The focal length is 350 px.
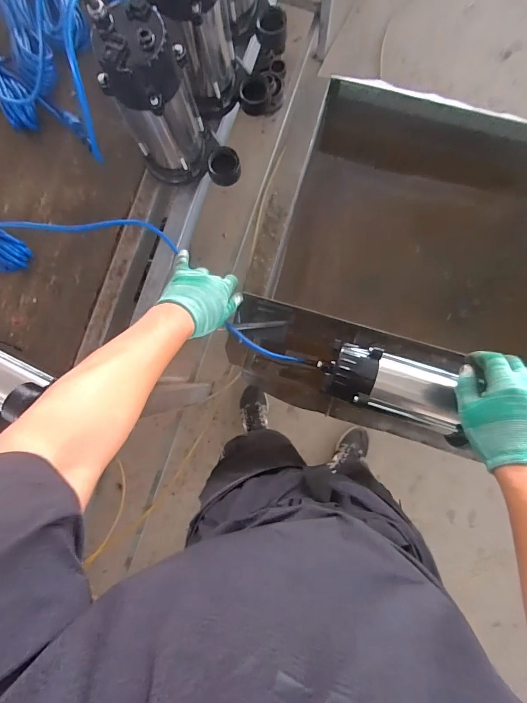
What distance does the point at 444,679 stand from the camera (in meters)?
0.206

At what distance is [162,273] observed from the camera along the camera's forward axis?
2.015ft

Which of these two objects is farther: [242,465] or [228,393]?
[228,393]

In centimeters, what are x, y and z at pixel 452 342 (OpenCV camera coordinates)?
(40.6, -2.0, 76.0)

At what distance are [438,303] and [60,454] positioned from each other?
76.2 cm

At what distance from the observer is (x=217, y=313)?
1.696 ft

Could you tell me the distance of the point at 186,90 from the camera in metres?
0.495

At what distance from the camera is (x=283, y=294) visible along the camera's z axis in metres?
0.865

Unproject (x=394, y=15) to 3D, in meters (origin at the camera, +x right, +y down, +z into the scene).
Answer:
(0.524, -1.347, 1.417)

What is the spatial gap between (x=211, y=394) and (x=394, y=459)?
0.723m

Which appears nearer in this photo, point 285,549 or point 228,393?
point 285,549

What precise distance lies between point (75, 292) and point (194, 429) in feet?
2.790

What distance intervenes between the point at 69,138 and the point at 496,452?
2.720 feet

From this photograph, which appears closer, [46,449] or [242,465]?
[46,449]

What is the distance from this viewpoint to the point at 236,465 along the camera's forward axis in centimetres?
66.4

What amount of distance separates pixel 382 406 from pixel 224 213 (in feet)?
3.775

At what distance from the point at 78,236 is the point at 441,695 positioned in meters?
0.719

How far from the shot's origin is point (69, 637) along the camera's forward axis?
0.189 meters

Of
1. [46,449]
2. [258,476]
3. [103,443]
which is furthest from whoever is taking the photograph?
[258,476]

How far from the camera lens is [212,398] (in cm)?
138.3

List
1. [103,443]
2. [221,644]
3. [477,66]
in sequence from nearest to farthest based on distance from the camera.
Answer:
[221,644] < [103,443] < [477,66]

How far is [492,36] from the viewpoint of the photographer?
1391 mm

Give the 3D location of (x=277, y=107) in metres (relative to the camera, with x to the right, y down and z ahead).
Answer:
(0.054, -0.962, 1.396)
